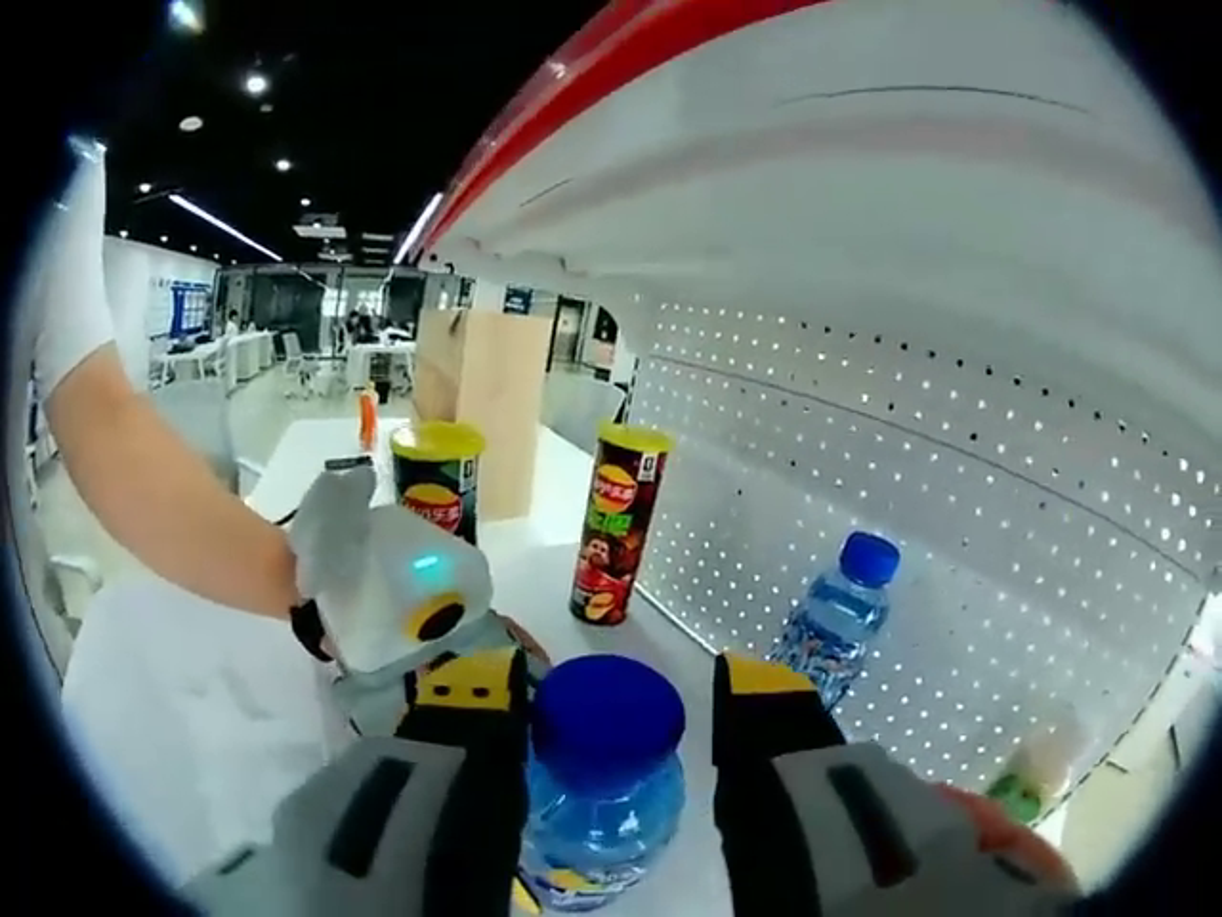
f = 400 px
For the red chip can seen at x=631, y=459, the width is 58 mm.
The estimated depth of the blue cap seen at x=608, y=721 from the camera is 75 mm.
